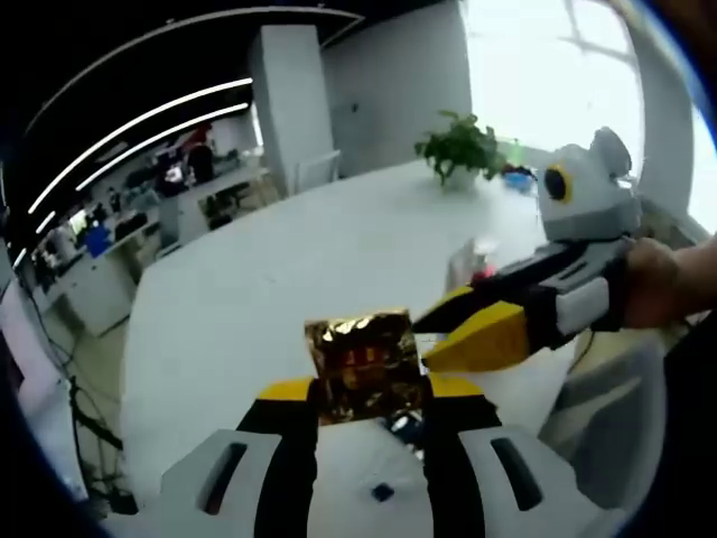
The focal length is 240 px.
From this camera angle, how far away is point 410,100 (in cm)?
229.1

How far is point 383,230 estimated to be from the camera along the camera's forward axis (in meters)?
0.679

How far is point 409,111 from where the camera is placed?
2.389 m

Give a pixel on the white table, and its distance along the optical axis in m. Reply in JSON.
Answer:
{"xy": [225, 303], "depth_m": 0.492}

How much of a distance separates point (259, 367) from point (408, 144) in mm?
2983

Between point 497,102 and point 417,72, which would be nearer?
point 497,102

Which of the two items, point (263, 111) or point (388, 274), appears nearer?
point (388, 274)

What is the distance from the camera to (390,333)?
127mm

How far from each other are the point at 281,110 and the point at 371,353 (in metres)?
2.918

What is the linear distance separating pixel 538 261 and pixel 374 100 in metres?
3.348

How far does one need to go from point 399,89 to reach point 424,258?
279.4 centimetres

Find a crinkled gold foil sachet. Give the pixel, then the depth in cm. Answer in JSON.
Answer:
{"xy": [364, 364], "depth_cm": 12.3}

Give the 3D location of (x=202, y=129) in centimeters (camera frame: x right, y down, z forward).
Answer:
(-312.6, -267.5, 321.9)

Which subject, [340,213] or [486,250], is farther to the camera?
[340,213]

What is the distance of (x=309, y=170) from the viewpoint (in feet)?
3.830

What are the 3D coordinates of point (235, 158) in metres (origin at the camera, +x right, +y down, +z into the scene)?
(-2.065, -1.761, 3.143)

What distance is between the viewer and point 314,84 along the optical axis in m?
2.246

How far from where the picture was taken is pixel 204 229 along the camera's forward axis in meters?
1.885

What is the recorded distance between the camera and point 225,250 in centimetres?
71.8
